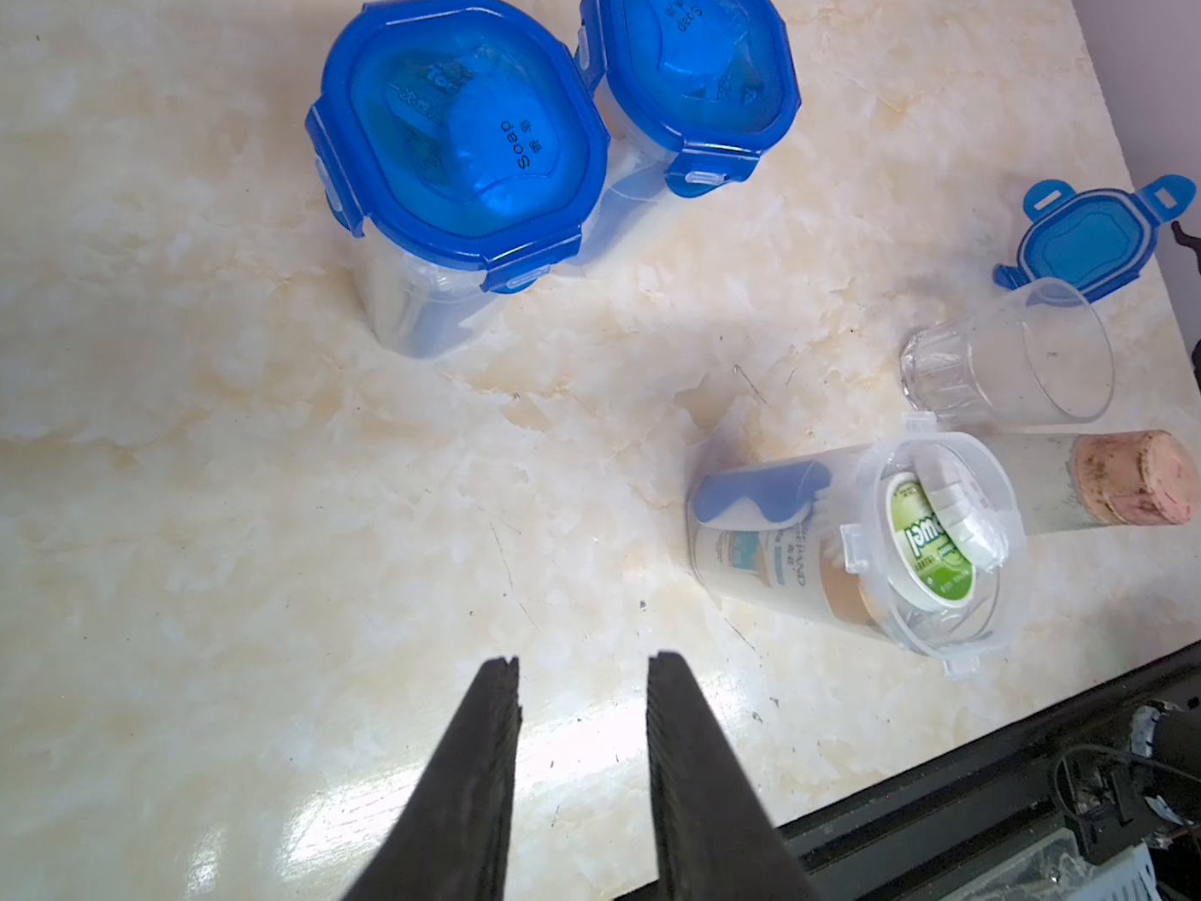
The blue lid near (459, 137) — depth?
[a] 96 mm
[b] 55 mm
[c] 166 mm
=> c
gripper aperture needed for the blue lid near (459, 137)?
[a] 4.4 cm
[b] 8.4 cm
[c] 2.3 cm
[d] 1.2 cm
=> b
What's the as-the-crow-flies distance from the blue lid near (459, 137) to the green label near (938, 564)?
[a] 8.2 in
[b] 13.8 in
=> a
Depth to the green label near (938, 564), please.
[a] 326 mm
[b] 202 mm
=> b
